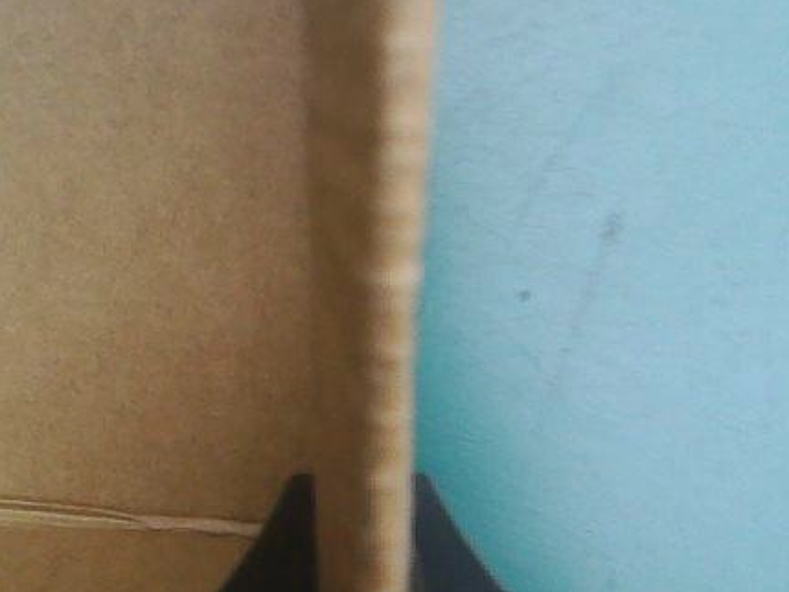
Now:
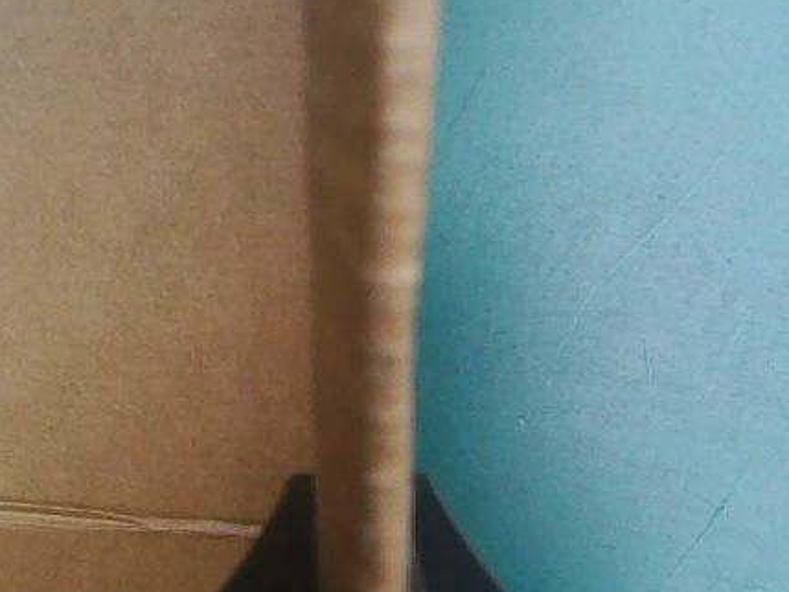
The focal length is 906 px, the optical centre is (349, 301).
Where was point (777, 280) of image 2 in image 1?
[443, 90]
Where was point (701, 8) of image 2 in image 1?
out of view
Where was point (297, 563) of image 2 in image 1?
on the gripper
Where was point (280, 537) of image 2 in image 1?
on the gripper
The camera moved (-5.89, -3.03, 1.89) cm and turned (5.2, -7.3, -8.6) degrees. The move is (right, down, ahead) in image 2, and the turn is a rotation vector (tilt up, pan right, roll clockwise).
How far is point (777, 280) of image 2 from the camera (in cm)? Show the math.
In image 1: (443, 90)
Lens distortion: small
With the camera's turn undone = (443, 90) rotated by (-5.2, 7.3, 8.6) degrees = (584, 196)
Shift in x = 584 - 777 = -193 px
Pixels from centre = 584 - 349 = 235 px
Depth = (focal length × move right - pixels from centre × move ahead) / shift = (906 × (-5.89) - 235 × 1.89) / (-193) = (-5336.34 - 444.15) / (-193) = -5780.49 / (-193) = 30.0 cm
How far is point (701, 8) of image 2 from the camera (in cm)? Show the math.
In image 1: out of view, so can't triangulate
Depth by eye ≈ 32.5 cm
